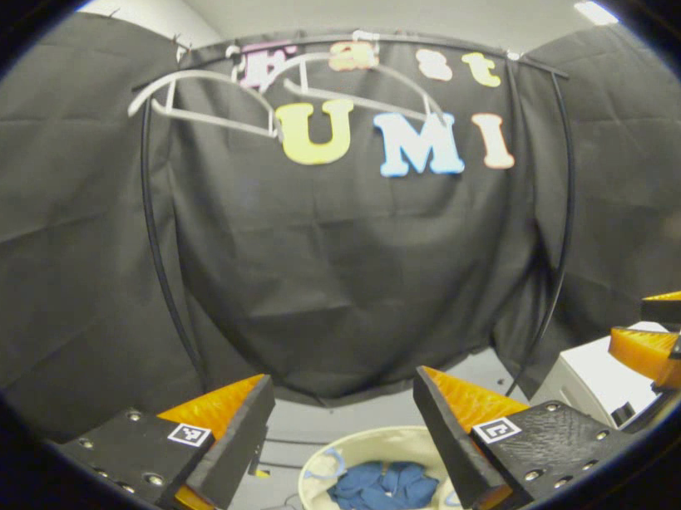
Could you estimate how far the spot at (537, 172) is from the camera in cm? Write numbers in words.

eighty-six centimetres

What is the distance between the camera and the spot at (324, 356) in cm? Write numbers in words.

one hundred sixteen centimetres

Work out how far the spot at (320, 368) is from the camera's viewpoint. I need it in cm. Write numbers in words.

one hundred nineteen centimetres

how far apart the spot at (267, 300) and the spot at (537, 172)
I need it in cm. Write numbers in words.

one hundred thirty-two centimetres

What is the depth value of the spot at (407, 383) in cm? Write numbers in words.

one hundred twenty-seven centimetres

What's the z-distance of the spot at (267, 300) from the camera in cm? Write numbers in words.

one hundred six centimetres

